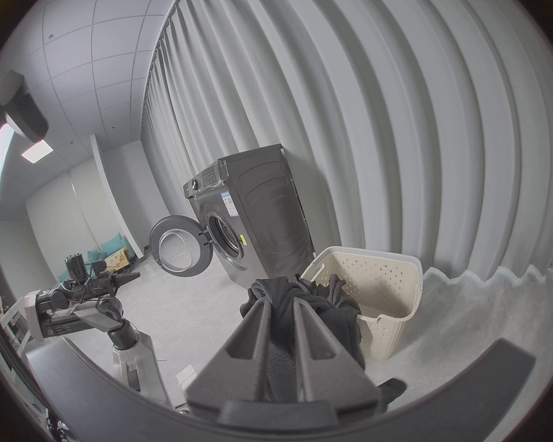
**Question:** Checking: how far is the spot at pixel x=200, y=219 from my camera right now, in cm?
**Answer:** I'd estimate 100.3 centimetres.

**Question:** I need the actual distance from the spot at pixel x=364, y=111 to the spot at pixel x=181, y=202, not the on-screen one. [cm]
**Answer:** Close to 300.3 centimetres.

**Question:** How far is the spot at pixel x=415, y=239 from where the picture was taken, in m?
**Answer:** Close to 0.594 metres.

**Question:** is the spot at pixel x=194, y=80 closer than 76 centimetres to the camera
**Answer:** no

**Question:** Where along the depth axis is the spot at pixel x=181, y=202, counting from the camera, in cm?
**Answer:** 264.6 centimetres.

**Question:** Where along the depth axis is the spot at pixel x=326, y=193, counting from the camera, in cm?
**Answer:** About 87.2 centimetres.

